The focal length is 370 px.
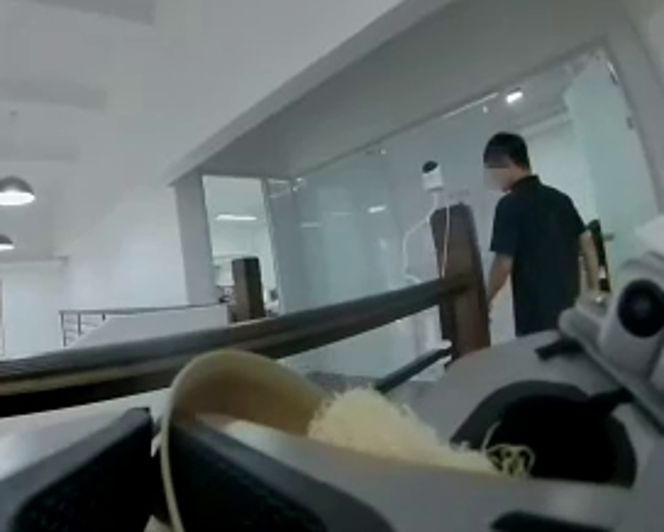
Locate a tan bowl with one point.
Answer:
[235, 396]

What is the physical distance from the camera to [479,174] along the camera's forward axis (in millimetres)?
3498

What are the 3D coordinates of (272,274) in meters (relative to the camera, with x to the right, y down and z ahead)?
(-0.709, 0.109, 4.580)

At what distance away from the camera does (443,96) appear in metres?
3.48

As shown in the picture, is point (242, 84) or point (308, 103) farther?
point (308, 103)

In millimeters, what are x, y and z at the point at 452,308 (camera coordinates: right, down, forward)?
(437, 152, 1440)

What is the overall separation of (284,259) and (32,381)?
14.099ft

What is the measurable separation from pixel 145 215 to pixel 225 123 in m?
2.00

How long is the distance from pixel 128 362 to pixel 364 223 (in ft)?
13.02

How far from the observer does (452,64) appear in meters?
3.22

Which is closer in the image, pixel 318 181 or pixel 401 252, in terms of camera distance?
pixel 401 252

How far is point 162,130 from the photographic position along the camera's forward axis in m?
2.99

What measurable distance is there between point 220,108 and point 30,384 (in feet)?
8.21

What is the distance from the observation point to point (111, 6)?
2454 millimetres

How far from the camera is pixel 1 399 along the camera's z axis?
0.31 metres

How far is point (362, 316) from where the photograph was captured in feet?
3.02

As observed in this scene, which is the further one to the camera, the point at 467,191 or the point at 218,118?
the point at 467,191

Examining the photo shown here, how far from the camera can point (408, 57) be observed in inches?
128.21
